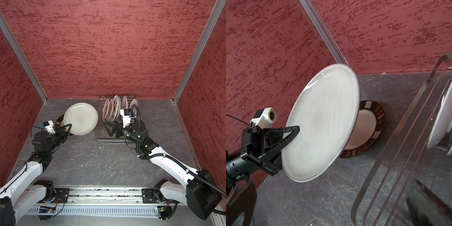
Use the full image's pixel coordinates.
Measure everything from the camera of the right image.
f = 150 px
Measured sideways from the fingers, the position of the white plate seen at [321, 122] is 0.016 m to the left.
The axial distance from the jaws to the white plate seen at [321, 122] is 0.172 m.
Distance from the fingertips to the brown plate seen at [368, 129]: 0.407 m.
